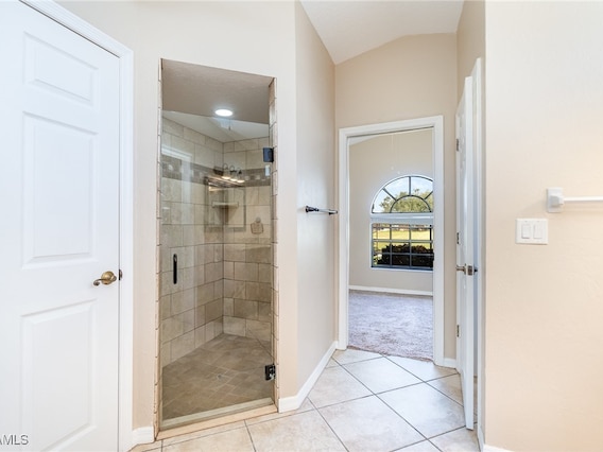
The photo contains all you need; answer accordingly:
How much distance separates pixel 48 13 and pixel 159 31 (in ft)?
1.79

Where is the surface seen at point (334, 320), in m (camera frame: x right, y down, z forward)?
(0.33, 0.94, 2.87)

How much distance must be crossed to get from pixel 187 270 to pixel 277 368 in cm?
134

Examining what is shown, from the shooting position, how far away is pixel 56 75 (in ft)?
4.14

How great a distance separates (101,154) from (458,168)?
7.96ft

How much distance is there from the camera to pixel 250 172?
2964mm

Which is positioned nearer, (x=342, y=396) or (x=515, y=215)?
(x=515, y=215)

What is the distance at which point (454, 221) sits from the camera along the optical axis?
2490mm

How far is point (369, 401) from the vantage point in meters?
2.02

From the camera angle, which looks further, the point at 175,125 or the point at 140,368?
the point at 175,125

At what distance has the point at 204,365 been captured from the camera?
2523mm

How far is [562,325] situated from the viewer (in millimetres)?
1423

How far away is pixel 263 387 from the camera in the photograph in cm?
217

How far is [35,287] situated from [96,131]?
0.76m

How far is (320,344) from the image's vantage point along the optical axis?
8.00ft

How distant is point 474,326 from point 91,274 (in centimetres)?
216

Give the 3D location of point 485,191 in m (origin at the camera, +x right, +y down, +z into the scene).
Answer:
(0.94, -0.18, 1.52)

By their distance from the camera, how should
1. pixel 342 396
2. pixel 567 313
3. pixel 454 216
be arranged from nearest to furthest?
pixel 567 313, pixel 342 396, pixel 454 216

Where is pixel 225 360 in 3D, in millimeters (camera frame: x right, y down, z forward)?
(-692, 1221, 2619)

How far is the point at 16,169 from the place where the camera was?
1.13 metres

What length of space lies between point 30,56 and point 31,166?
1.48 ft

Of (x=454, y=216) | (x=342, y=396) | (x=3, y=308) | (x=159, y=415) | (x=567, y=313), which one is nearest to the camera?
(x=3, y=308)

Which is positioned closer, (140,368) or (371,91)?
(140,368)
